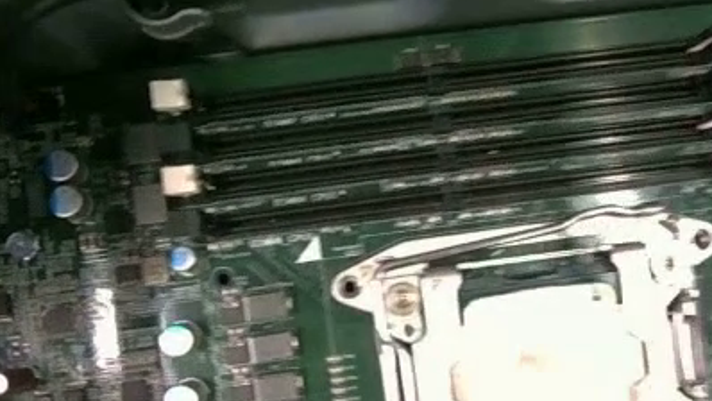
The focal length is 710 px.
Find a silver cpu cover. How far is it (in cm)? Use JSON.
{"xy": [555, 371], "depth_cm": 17.8}
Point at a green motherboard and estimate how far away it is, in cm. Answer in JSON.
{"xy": [120, 240], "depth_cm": 18.2}
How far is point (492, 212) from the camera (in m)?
0.18
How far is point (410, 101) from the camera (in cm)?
18.4
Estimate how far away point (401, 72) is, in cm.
18.3
